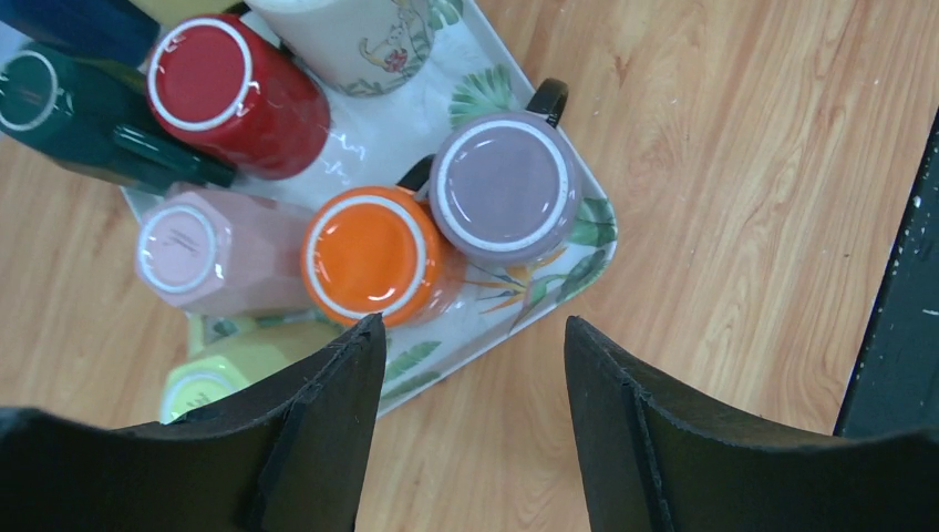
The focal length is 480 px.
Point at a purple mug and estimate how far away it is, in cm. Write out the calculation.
Position in the image: (506, 176)
Edge pixels: (439, 225), (574, 152)
Span in pixels = sqrt((574 - 439)^2 + (225 - 152)^2) = 153 px
Physical span: about 8.2 cm
Depth = focal length * physical span / span in pixels = 480 * 8.2 / 153 = 25.7 cm
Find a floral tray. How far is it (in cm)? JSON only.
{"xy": [392, 128], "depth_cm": 35.9}
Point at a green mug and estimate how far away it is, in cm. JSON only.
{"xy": [73, 104], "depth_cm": 27.5}
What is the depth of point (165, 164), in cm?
31.3
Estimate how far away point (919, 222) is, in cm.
30.6
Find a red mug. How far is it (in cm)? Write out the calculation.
Position in the image: (236, 102)
Edge pixels: (199, 147), (278, 51)
Span in pixels = sqrt((278 - 199)^2 + (147 - 51)^2) = 124 px
Physical span: about 7.7 cm
Depth = focal length * physical span / span in pixels = 480 * 7.7 / 124 = 29.8 cm
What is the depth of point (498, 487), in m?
0.340
